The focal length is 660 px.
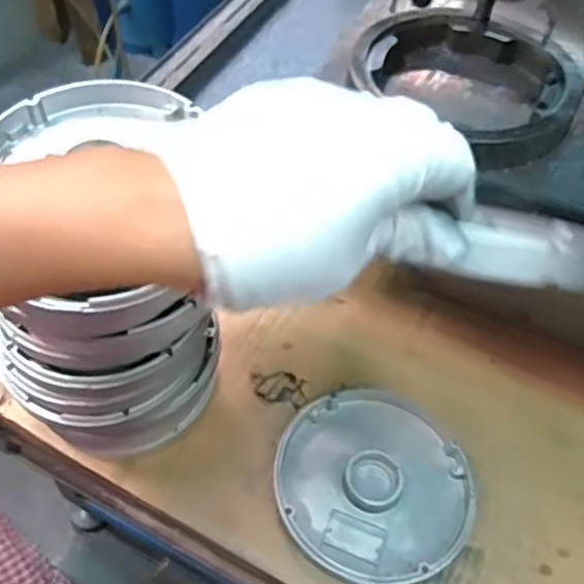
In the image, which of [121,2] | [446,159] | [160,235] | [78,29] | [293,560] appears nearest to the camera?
[160,235]

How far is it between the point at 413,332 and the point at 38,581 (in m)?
0.365

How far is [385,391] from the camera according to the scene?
0.533 metres

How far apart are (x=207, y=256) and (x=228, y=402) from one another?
1.145ft

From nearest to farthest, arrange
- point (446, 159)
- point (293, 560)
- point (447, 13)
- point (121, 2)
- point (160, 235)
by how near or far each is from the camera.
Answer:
point (160, 235)
point (446, 159)
point (293, 560)
point (447, 13)
point (121, 2)

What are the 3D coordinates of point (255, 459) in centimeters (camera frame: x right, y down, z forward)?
(-2.9, 12.8, 51.2)

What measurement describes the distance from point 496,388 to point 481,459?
66 mm

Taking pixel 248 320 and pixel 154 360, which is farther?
pixel 248 320

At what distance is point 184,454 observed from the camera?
51.1 centimetres

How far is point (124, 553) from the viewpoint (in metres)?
1.158

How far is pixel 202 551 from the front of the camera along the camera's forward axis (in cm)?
70.7

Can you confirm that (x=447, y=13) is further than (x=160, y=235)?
Yes

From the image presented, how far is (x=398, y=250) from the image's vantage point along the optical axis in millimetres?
253

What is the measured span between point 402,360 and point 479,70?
244 mm

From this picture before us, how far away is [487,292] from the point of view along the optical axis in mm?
585

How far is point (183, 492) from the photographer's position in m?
0.495

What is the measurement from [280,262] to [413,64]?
380 mm

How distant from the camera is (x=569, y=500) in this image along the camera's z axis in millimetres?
509

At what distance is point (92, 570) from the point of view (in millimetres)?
1182

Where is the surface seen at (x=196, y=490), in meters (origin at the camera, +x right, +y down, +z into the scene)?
(-0.072, 0.148, 0.496)

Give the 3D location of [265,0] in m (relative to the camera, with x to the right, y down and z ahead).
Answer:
(-0.046, -0.509, 1.134)

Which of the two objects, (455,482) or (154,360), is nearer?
(154,360)

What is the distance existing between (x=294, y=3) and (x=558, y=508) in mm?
985
